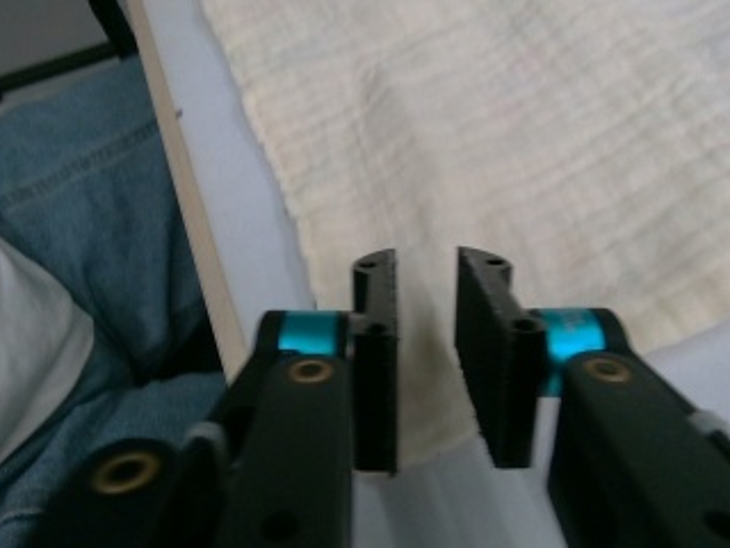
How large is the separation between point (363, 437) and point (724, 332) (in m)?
0.089

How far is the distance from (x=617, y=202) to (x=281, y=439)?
0.378 feet

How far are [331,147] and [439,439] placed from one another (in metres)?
0.096

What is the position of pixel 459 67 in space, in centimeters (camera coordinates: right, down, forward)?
(3.2, -7.1, 16.8)

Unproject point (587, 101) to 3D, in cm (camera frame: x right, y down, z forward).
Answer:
(6.9, -5.3, 15.1)

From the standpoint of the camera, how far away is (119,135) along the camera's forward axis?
30.5 centimetres

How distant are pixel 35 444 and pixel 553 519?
0.765 ft

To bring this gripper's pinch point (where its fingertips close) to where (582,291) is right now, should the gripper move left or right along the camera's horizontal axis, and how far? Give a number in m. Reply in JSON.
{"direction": "right", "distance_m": 0.042}

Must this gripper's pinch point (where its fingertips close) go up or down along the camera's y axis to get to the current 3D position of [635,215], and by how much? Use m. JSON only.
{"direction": "up", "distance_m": 0.022}

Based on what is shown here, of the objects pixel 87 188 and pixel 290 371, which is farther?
pixel 87 188

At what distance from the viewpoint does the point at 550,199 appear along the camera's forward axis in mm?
136

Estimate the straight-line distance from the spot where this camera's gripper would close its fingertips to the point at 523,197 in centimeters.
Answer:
5.0

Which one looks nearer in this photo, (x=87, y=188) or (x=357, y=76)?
(x=357, y=76)

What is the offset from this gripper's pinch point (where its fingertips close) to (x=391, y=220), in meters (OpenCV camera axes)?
(-0.004, -0.022, 0.029)

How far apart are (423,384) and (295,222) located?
0.063 m

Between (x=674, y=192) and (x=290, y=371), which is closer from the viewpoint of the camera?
(x=290, y=371)

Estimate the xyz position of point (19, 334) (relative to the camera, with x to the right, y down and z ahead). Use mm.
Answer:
(-161, 28, 234)

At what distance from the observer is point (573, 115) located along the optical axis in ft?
0.491

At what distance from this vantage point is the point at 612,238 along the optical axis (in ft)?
0.416

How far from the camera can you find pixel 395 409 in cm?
7.6

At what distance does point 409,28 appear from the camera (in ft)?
0.601

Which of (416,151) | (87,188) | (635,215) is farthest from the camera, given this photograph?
(87,188)

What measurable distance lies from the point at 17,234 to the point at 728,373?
334 mm

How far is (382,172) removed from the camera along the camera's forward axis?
0.495 ft

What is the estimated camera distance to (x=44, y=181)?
0.295 metres

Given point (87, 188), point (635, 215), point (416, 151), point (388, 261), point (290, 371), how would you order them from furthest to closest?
1. point (87, 188)
2. point (416, 151)
3. point (635, 215)
4. point (388, 261)
5. point (290, 371)

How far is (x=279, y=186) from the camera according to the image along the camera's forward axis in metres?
0.155
